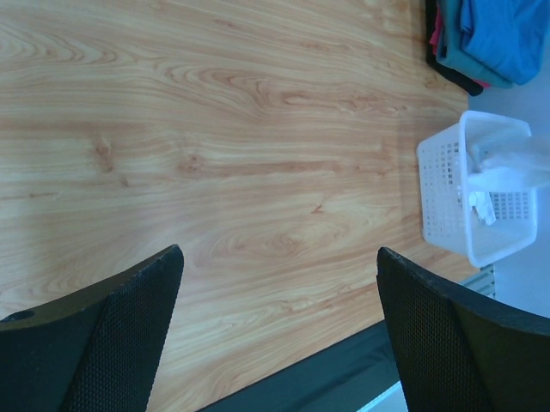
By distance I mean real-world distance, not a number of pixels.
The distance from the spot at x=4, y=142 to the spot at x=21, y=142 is 11 mm.
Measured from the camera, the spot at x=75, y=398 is 73 mm away.
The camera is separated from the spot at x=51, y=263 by 292 mm.
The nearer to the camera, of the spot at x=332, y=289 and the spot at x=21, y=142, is the spot at x=21, y=142.
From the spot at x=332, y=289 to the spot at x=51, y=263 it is 354 mm.
